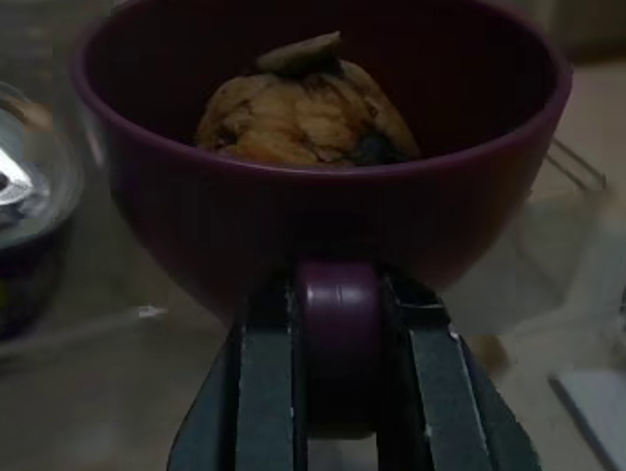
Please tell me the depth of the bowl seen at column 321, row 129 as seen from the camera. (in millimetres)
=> Close to 167 millimetres.
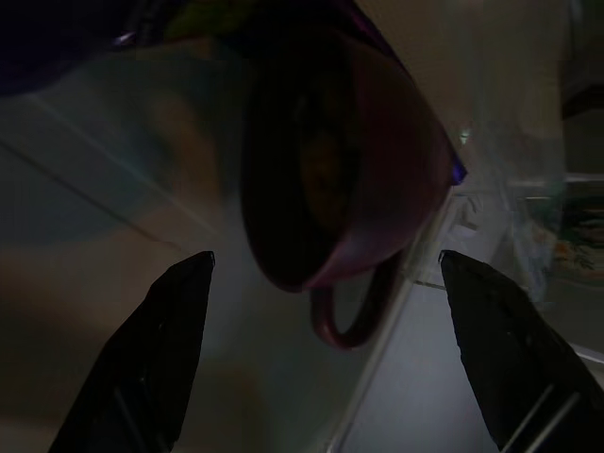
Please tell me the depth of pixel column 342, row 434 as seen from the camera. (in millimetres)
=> Close to 308 millimetres.
